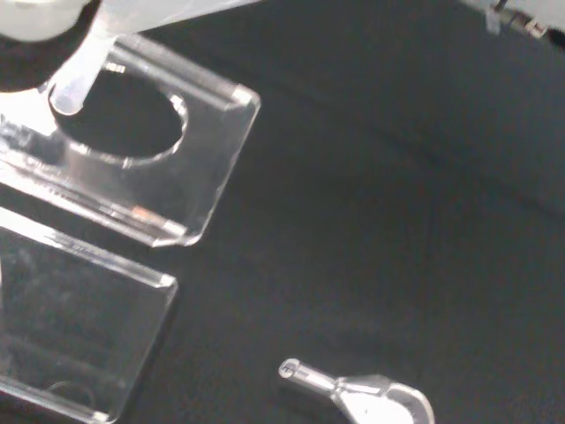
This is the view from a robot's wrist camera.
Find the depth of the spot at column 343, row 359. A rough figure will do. 37 centimetres
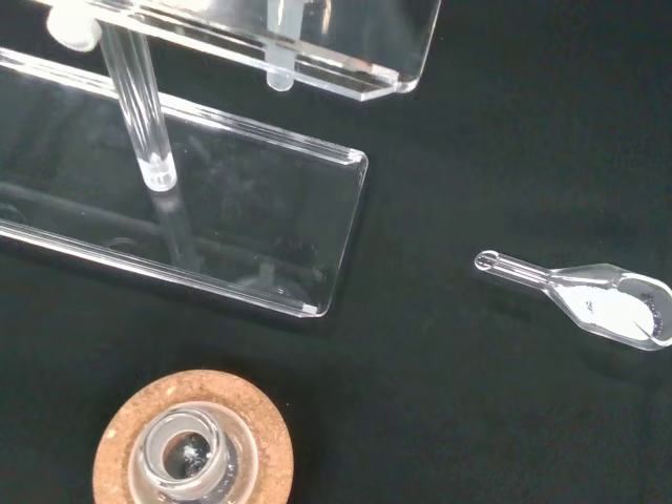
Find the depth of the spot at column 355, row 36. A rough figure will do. 16 centimetres
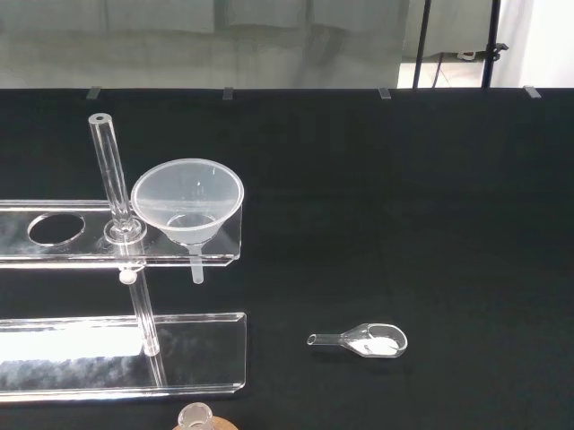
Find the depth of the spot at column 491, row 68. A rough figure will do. 128 centimetres
